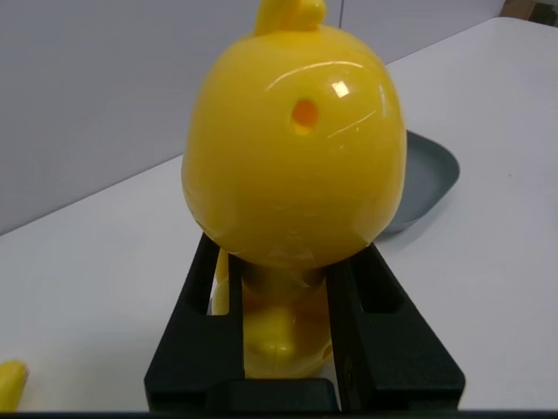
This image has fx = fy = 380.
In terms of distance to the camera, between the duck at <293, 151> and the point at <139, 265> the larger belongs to the point at <139, 265>.
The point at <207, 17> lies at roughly 0.333 meters from the camera.
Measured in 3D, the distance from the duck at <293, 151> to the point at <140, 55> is 0.297 meters.
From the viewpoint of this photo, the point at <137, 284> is 0.273 meters away.
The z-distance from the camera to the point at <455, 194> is 0.346 meters.
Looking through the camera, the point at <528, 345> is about 0.245 meters away.
